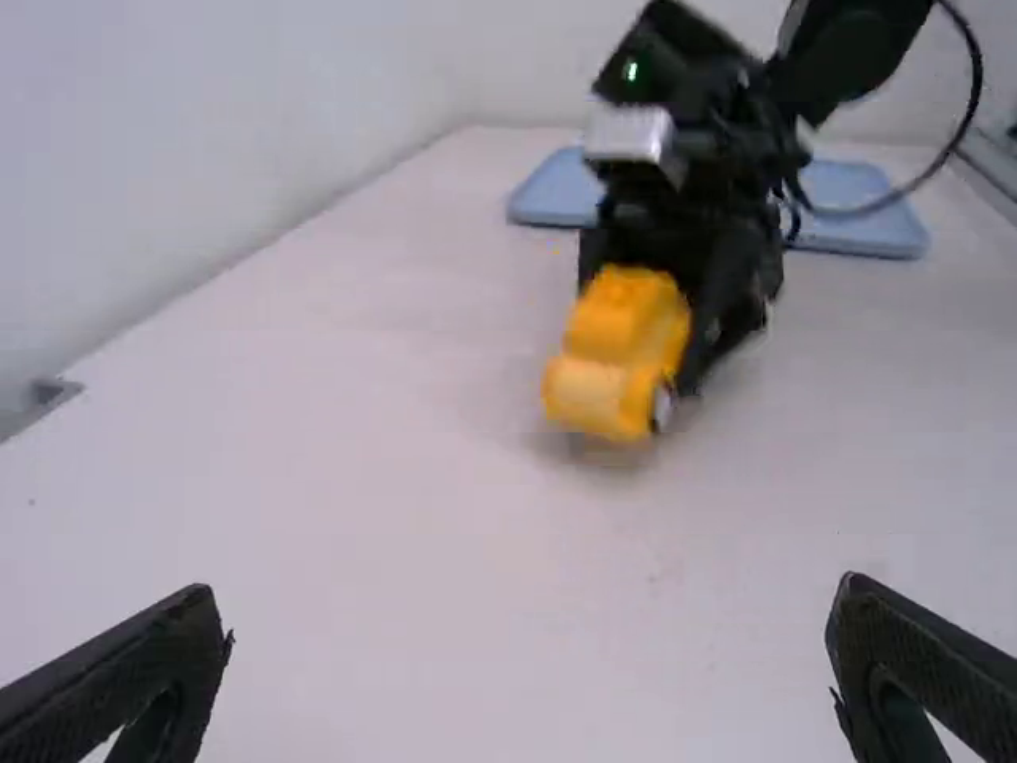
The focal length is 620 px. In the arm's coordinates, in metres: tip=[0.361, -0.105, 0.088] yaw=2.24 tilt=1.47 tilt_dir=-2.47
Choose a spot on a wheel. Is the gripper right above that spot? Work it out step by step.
Wheel: pixel (663, 409)
Spot straight below the gripper: below the picture
Offset right in the picture: about 0.060 m
Offset up in the picture: about 0.176 m
Picture right, in the arm's axes = (cos(yaw), sin(yaw)) = (cos(2.24), sin(2.24)) = (-0.620, 0.784)
Picture up, in the arm's axes = (-sin(yaw), cos(yaw)) = (-0.784, -0.620)
Move = offset right * picture right + offset up * picture up = 0.060 * (-0.620, 0.784) + 0.176 * (-0.784, -0.620) = (-0.175, -0.062) m
Goal = tip + move = (0.361, -0.105) + (-0.175, -0.062) = (0.186, -0.167) m
Distance to move = sqrt((-0.175)^2 + (-0.062)^2) = 0.186 m
Lined up (within 0.02 m)? 0.186 >= 0.02, so no
